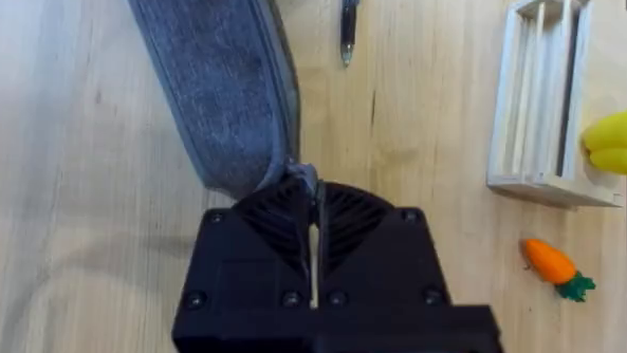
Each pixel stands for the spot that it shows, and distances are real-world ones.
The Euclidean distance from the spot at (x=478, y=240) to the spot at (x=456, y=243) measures 2.6 cm.
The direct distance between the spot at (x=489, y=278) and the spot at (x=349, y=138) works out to 19.0 cm.
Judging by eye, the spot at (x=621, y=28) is 36.0 cm from the camera.
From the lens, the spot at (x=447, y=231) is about 35.2 cm away.
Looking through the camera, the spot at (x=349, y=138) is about 32.4 cm away.
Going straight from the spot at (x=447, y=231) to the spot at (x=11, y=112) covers 34.6 cm.
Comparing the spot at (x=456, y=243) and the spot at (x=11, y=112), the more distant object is the spot at (x=456, y=243).
